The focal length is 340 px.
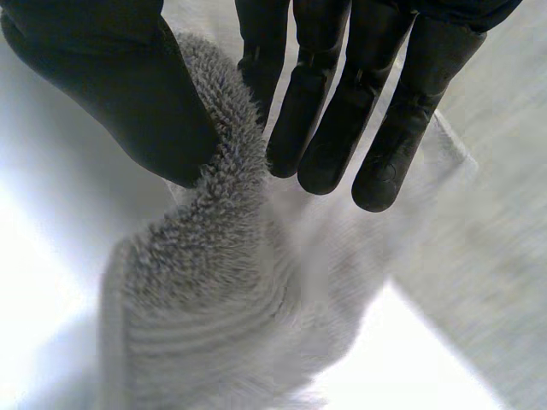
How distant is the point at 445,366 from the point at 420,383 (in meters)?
0.086

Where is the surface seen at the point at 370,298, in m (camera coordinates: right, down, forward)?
(0.151, 0.146, 0.508)

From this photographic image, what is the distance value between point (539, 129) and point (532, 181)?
0.072 meters

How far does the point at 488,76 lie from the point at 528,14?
8.7 centimetres

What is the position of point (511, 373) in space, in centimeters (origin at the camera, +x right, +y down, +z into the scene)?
(36.1, 25.7, 50.0)

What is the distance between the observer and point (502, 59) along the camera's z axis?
0.476 m

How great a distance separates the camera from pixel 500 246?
1.625 feet

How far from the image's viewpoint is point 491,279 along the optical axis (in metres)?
0.504

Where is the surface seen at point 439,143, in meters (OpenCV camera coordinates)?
(0.265, -0.091, 0.525)

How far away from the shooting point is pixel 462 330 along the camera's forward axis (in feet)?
1.734

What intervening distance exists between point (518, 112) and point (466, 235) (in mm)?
190

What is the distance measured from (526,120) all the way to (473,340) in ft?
1.108

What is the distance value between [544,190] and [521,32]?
0.221 m

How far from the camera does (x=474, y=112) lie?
49.8 cm

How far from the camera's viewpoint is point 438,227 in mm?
535

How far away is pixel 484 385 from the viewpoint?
1.701 ft

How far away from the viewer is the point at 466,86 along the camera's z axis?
1.644ft

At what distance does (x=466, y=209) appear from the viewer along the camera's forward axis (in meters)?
0.514
